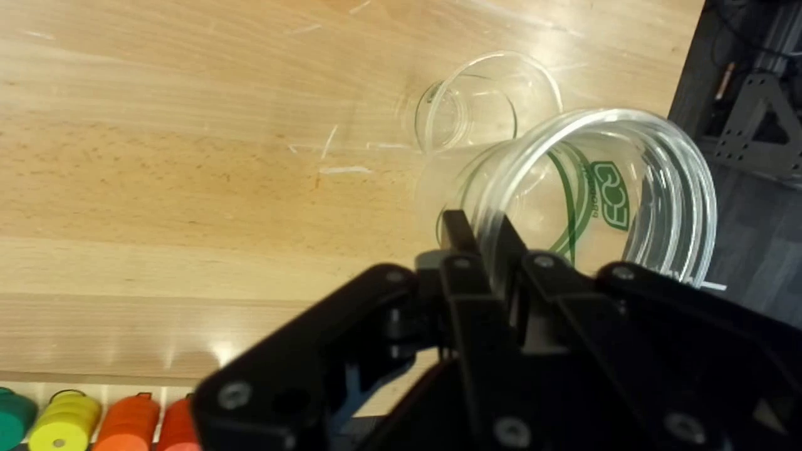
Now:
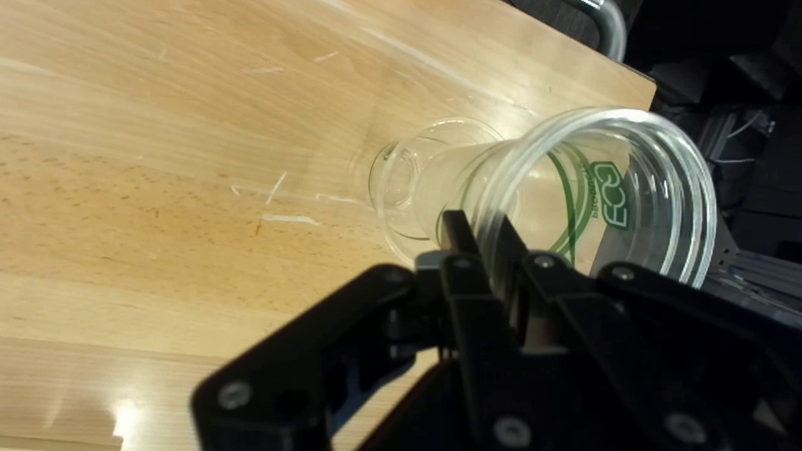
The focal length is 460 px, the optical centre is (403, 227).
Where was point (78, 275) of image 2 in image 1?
[171, 239]
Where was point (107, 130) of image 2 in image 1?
[174, 107]
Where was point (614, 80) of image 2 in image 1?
out of view
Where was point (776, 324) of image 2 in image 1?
on the gripper
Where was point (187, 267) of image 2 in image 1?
[260, 223]
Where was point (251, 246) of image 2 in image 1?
[313, 199]
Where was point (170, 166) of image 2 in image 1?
[232, 133]
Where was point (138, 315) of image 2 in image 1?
[226, 269]
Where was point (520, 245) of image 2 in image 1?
on the gripper
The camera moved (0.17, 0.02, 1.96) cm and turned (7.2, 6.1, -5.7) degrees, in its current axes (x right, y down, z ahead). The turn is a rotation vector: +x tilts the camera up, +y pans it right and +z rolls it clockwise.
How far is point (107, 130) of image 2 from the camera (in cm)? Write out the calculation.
Match in image 1: (174, 107)
Lens distortion: small
Without the rotation = (174, 107) rotated by (-7.2, -6.1, 5.7) degrees = (128, 137)
Disparity in x = 128 - 107 = 21 px
Pixels from centre = 128 - 403 = -275 px
Depth = (focal length * move right - pixels from centre * move ahead) / disparity = (460 * 0.17 - (-275) * 1.96) / 21 = (78.2 - (-539)) / 21 = 617.2 / 21 = 29.4 cm
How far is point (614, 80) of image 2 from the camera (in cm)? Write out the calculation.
Match in image 1: out of view, so can't triangulate
Depth ~ 43.1 cm
